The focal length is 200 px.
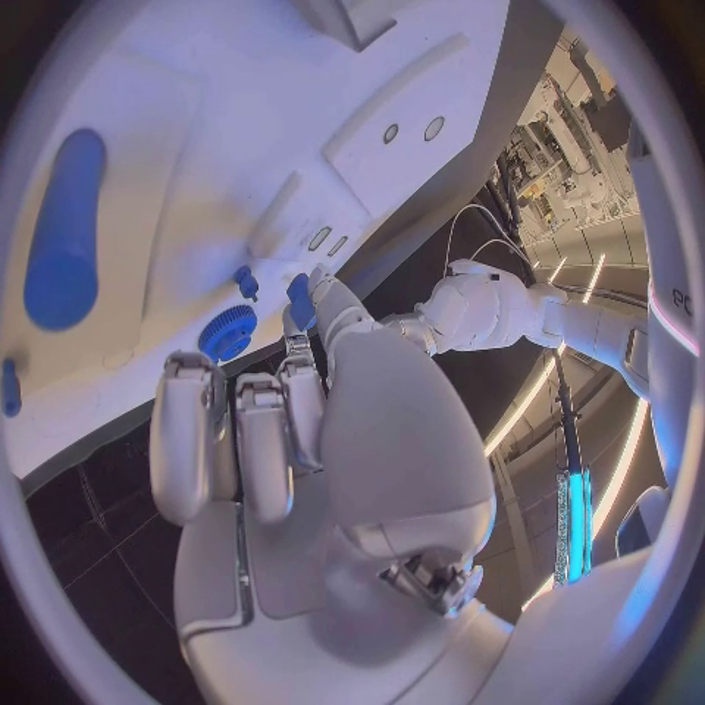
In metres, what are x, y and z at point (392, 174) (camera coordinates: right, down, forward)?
(0.040, -0.125, 0.144)

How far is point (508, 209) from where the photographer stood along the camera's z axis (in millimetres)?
486

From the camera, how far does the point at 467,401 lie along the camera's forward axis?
0.995 m

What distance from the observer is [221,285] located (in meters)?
0.127

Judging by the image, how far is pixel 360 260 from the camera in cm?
31.6

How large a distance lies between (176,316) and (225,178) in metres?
0.089

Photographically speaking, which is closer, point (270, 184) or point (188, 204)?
point (188, 204)

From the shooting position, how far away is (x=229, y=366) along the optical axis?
27.5 cm

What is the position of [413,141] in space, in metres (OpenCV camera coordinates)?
(0.052, -0.131, 0.116)

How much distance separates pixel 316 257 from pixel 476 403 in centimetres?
118.5

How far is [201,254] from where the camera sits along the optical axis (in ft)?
0.298

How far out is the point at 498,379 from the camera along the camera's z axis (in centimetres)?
103.5

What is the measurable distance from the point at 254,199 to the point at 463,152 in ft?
0.863

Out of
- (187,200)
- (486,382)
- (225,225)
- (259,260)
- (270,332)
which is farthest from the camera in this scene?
(486,382)

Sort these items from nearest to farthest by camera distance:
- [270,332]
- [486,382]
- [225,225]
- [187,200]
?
[187,200] → [225,225] → [270,332] → [486,382]

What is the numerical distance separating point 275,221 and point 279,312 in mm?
158

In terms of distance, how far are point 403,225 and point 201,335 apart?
31.4 cm

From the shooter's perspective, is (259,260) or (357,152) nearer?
(357,152)

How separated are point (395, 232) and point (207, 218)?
0.297 m

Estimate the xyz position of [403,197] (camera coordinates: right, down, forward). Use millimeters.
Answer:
(66, -146, 200)

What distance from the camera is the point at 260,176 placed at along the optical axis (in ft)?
0.266

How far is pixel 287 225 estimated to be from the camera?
0.392 feet

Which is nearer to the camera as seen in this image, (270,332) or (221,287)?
(221,287)
